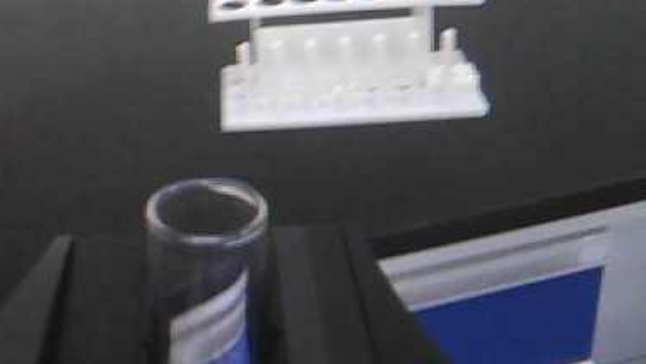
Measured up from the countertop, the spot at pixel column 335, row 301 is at 306 mm.
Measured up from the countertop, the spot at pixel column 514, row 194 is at 0 mm.
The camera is 375 mm above the countertop.
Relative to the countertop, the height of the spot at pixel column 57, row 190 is 0 mm.
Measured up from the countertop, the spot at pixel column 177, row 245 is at 311 mm.
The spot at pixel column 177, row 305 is 305 mm above the countertop.
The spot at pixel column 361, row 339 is 307 mm above the countertop.
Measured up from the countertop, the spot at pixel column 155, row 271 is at 307 mm.
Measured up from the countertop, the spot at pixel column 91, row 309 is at 306 mm.
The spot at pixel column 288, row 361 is 309 mm above the countertop.
